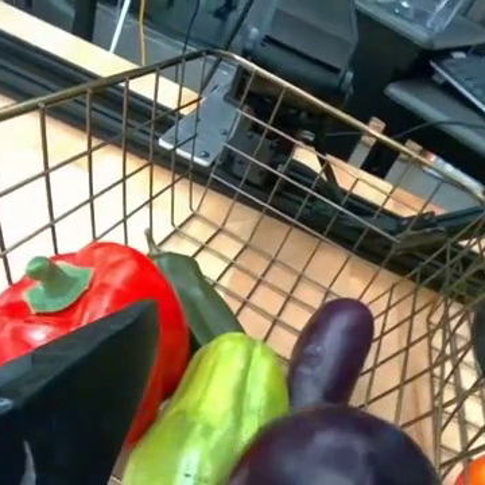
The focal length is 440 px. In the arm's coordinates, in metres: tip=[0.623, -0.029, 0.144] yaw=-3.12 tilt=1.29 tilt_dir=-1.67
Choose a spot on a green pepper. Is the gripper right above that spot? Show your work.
Green pepper: at (225, 398)
Where the gripper would land: (225, 458)
Error right in the image ≈ -0.001 m
Error up in the image ≈ 0.024 m
Image right, in the arm's axes = (cos(yaw), sin(yaw)) = (cos(-3.12), sin(-3.12)) = (-1.000, -0.022)
Image up, in the arm's axes = (-sin(yaw), cos(yaw)) = (0.022, -1.000)
Move = error right × image right + error up × image up = -0.001 × (-1.000, -0.022) + 0.024 × (0.022, -1.000) = (0.002, -0.024) m
Goal = tip + move = (0.623, -0.029) + (0.002, -0.024) = (0.625, -0.053) m
Length of the move = √(0.002² + (-0.024)²) = 0.024 m
Lined up (within 0.02 m)? 0.024 ≥ 0.02, so no
